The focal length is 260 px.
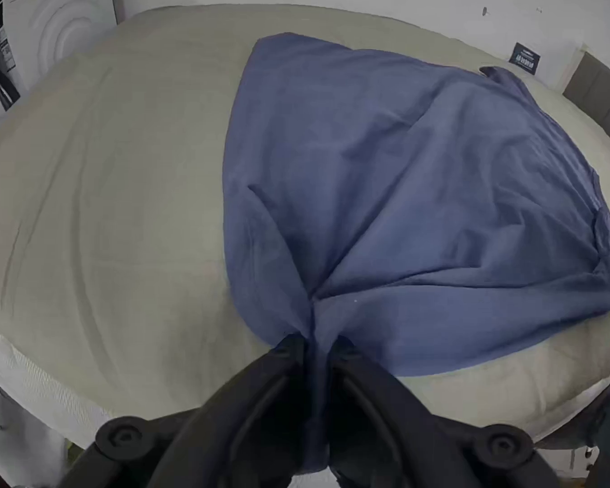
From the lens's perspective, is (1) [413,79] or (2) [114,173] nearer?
(2) [114,173]

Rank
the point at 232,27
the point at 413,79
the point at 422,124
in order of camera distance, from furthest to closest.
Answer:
1. the point at 232,27
2. the point at 413,79
3. the point at 422,124

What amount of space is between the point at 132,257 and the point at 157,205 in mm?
44

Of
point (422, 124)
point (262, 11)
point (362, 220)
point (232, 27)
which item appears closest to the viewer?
point (362, 220)

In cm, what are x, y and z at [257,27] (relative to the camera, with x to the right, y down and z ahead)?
(-10.7, -45.0, 40.4)

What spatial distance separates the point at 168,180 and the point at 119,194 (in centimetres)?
4.6

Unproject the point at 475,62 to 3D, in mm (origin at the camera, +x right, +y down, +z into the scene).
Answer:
(477, -510, 493)

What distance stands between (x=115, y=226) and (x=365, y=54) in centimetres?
38.5

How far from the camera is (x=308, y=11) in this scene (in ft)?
1.852

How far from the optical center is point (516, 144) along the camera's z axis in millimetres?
251

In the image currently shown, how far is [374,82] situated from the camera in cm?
26.4

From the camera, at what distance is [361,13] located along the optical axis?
0.681m

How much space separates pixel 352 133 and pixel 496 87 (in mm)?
379

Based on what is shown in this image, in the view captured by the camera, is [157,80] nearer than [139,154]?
No

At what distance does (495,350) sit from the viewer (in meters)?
0.141

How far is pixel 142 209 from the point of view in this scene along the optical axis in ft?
0.561

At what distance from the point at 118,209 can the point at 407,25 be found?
3.459ft

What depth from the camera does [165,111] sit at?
0.228m

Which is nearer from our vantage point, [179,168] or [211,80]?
[179,168]

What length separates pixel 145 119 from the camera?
8.68 inches

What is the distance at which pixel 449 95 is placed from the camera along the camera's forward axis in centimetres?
26.9

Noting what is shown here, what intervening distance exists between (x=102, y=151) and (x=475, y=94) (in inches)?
19.51

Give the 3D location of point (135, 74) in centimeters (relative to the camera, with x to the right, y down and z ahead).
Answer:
(-26.6, -25.3, 28.0)
